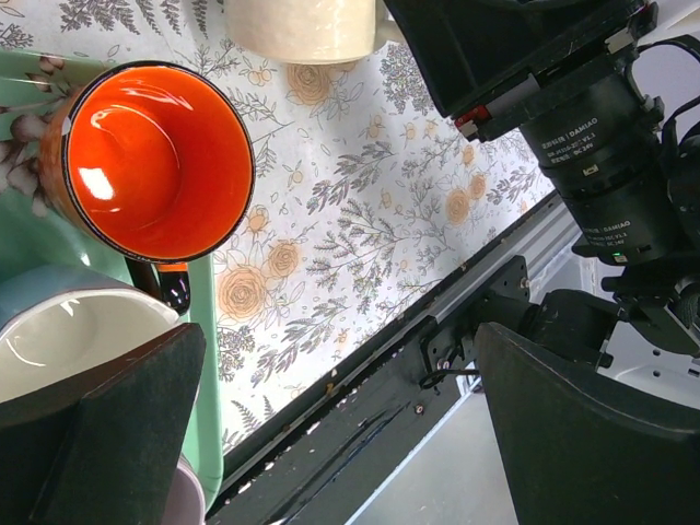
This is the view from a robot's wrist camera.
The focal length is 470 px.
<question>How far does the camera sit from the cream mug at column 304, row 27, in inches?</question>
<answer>9.8 in.</answer>
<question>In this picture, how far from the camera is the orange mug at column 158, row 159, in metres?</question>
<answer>0.284 m.</answer>
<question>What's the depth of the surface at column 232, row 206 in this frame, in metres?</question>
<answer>0.245 m.</answer>
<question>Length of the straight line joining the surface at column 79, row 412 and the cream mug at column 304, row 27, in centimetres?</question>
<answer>22.6 cm.</answer>
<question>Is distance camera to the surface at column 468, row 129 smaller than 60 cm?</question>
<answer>Yes.</answer>
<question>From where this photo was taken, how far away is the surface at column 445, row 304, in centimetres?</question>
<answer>50.6 cm.</answer>
